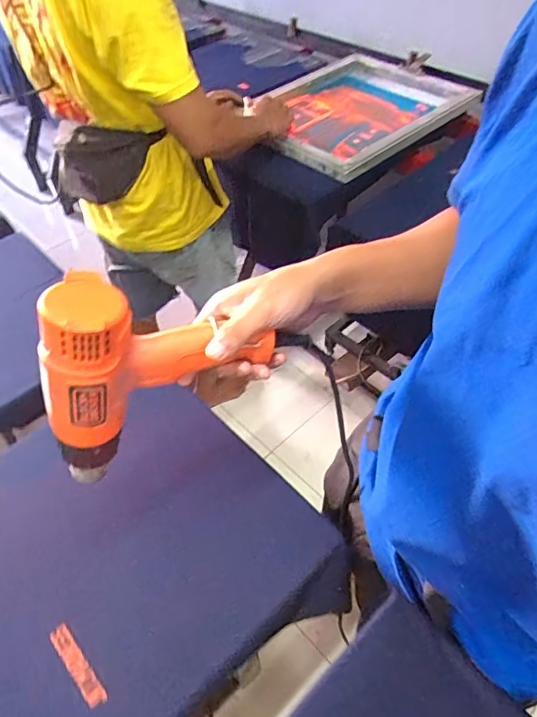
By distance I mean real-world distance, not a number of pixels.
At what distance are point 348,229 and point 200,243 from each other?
348 mm

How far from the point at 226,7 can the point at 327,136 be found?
1.173 m

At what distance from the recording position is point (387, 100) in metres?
1.412

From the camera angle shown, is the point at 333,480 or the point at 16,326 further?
the point at 16,326

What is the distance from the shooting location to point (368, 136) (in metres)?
1.282

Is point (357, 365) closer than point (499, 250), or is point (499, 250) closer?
point (499, 250)

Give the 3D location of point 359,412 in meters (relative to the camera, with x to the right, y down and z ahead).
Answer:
(0.314, 0.188, 1.763)

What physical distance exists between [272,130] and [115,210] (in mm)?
390

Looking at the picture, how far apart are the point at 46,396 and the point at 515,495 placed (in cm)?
34.4

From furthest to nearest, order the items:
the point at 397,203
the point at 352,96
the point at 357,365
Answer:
the point at 357,365, the point at 352,96, the point at 397,203

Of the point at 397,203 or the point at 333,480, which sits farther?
the point at 397,203

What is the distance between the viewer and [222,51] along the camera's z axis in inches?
68.44

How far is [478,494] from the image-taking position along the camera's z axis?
1.082ft

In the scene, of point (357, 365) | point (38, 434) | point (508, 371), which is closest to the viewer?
point (508, 371)

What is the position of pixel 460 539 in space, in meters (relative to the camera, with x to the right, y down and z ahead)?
(0.138, 0.130, 0.367)

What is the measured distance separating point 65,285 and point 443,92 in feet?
4.342

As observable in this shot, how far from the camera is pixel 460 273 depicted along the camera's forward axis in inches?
13.08

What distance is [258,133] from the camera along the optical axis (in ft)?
3.629

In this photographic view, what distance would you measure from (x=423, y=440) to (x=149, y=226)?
886mm

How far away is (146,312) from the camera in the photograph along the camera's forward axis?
1.480 meters

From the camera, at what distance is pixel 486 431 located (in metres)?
0.316

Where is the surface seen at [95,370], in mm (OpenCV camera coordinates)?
(-129, 9, 381)

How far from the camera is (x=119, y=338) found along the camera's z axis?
0.378 m
